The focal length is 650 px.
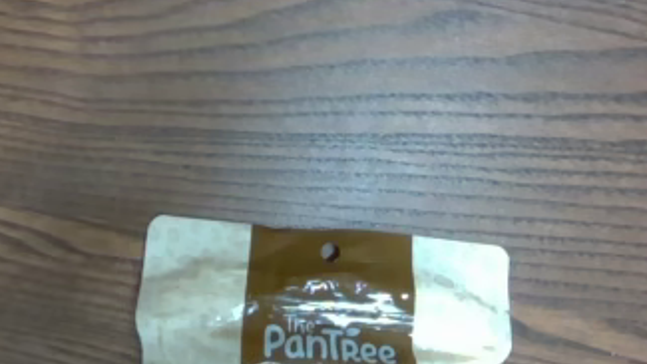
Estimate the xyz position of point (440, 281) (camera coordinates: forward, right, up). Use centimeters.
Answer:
(28.1, 4.9, -4.3)

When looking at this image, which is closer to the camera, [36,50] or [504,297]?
[36,50]

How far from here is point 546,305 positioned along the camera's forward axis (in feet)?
0.960

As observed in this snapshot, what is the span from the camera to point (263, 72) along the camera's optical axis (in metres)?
0.277

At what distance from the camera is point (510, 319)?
0.290 m

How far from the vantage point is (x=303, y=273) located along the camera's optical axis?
0.267m

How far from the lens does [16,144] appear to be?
26.1 cm

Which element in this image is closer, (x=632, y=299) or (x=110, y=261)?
(x=110, y=261)

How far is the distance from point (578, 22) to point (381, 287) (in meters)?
0.142

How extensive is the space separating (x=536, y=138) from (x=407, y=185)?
0.196ft

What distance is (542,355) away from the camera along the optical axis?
0.292 metres

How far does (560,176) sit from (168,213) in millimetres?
170

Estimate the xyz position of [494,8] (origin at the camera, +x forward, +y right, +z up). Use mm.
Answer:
(291, 71, 73)

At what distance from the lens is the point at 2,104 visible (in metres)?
0.261

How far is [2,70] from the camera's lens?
26.1cm

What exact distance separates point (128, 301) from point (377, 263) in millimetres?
107

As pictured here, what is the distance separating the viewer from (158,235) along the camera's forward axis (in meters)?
0.268

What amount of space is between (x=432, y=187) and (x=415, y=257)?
31 mm

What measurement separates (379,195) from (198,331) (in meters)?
0.096

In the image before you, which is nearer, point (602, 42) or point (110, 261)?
point (110, 261)

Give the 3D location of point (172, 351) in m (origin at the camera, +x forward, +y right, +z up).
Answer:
(0.255, -0.062, -0.069)
